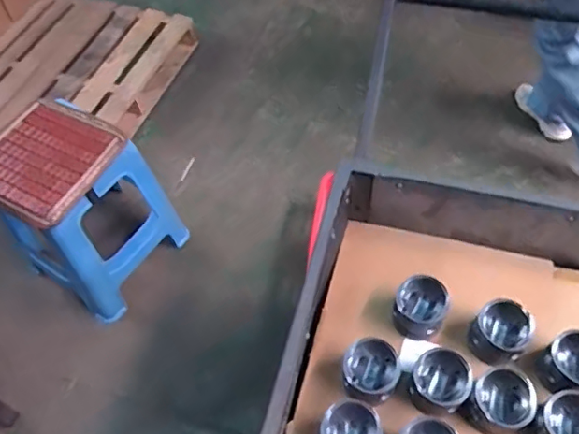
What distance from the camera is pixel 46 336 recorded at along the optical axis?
144.1 centimetres

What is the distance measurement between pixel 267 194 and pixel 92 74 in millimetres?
765

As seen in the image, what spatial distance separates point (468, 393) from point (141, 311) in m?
0.947

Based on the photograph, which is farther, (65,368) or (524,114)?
(524,114)

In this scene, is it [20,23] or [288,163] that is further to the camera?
[20,23]

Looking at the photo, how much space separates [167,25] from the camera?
2007mm

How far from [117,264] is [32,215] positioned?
1.065 ft

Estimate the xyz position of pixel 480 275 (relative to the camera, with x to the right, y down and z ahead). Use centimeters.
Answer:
(33.5, 10.3, 91.4)

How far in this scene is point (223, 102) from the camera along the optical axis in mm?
1946

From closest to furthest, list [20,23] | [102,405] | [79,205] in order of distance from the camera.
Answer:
[79,205] < [102,405] < [20,23]

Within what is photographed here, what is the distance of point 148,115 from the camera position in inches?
76.23

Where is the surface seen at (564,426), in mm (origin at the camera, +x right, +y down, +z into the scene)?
(399, 305, 754)

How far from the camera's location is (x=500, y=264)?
0.926m

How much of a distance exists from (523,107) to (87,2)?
170.9 centimetres

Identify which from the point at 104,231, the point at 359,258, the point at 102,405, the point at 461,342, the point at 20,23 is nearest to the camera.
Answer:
the point at 461,342

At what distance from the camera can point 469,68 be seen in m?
1.857

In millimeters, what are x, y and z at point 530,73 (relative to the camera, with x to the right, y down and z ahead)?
(855, -509, 1843)

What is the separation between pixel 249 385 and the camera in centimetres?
134.3

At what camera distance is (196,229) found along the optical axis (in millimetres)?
1684

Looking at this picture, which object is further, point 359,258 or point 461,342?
point 359,258

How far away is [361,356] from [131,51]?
61.79 inches

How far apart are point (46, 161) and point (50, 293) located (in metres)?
0.462

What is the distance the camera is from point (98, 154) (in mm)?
1201
